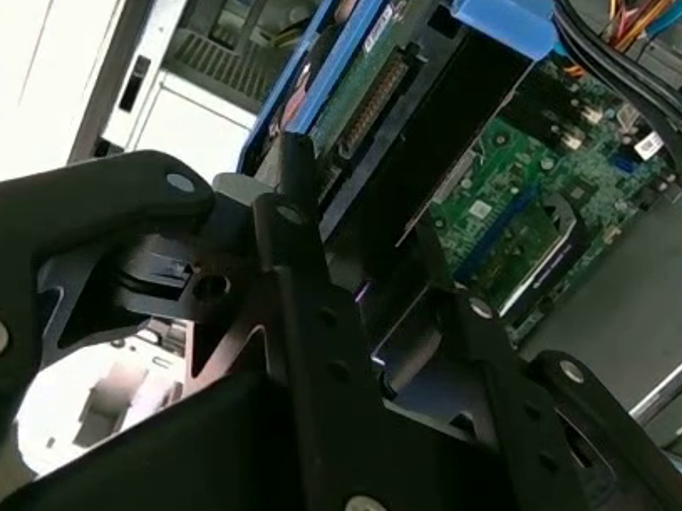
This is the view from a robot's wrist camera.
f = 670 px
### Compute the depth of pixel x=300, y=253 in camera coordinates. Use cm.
10.6 centimetres.

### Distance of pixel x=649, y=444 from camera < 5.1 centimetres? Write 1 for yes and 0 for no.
0

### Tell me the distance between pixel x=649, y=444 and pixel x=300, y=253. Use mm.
65 millimetres.

